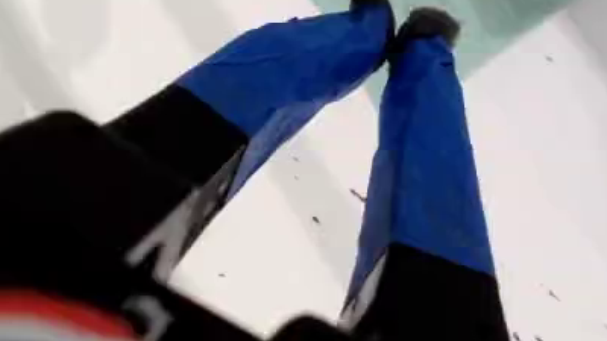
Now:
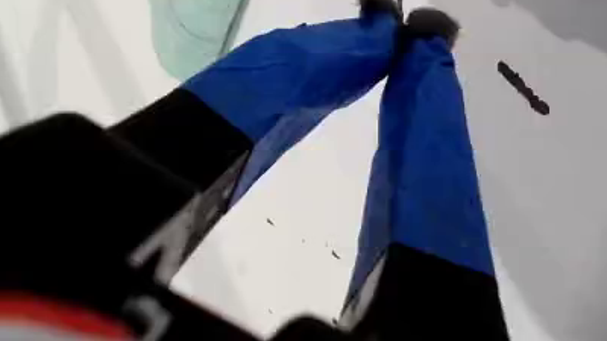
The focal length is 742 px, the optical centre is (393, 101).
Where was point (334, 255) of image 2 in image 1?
hidden
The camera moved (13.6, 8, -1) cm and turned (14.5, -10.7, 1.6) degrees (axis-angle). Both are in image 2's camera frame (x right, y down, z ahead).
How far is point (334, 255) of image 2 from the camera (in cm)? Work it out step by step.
Match in image 1: hidden, so can't triangulate
Estimated depth ≈ 33.5 cm
